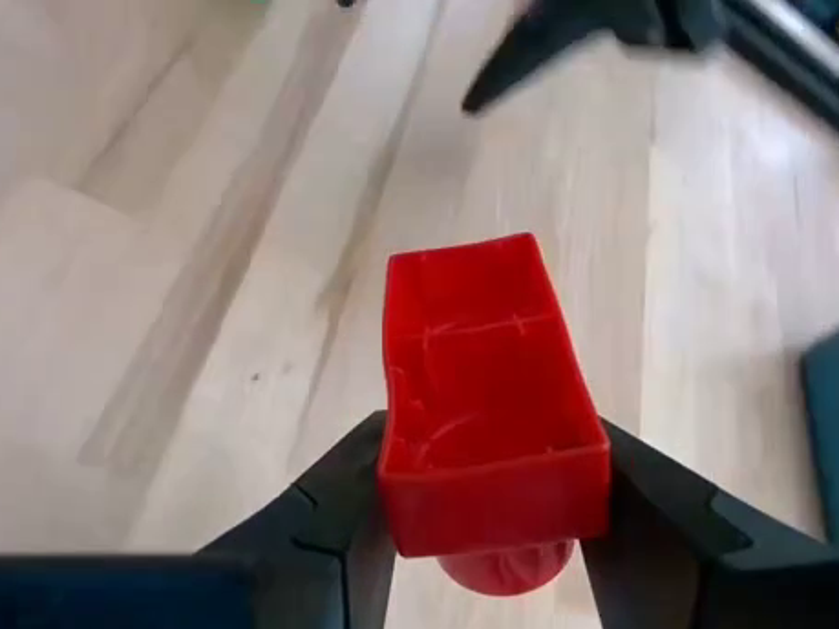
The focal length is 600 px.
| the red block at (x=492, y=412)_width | 31 mm |
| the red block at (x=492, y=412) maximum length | 64 mm |
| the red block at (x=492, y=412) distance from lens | 89 mm |
